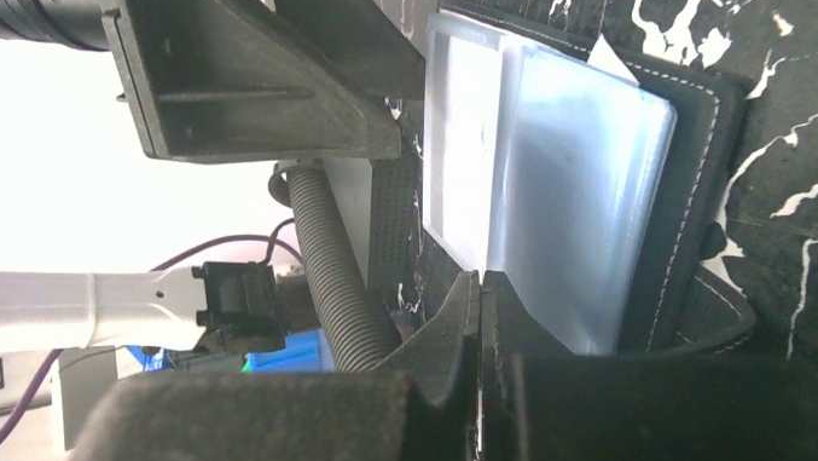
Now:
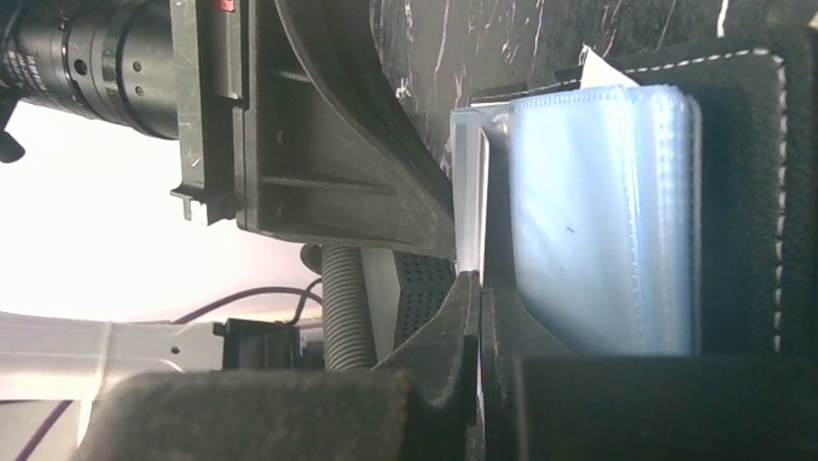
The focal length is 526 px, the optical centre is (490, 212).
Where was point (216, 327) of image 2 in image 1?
[195, 270]
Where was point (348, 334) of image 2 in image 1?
[324, 245]
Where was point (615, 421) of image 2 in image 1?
on the gripper
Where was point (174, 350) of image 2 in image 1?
[159, 294]
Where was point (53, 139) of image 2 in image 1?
out of view
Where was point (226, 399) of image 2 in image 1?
on the gripper
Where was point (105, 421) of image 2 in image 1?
on the gripper
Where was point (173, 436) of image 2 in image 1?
on the gripper
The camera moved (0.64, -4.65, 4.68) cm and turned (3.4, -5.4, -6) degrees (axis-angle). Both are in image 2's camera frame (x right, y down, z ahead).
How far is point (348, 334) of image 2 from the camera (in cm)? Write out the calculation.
Same point in image 1: (324, 245)
Lens distortion: small
Corrected for the turn = (324, 245) rotated by (-3.4, 5.4, 6) degrees = (372, 261)
Parallax in y = 261 - 334 = -73 px
Pixels from centre = 261 - 212 = 49 px
Depth = (focal length * move down - pixels from centre * move ahead) / parallax = (526 * (-4.65) - 49 * 4.68) / (-73) = (-2445.9 - 229.32) / (-73) = -2675.22 / (-73) = 36.6 cm
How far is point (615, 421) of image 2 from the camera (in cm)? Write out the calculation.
Same point in image 1: it moves with the camera, so can't triangulate
Depth: about 3.1 cm
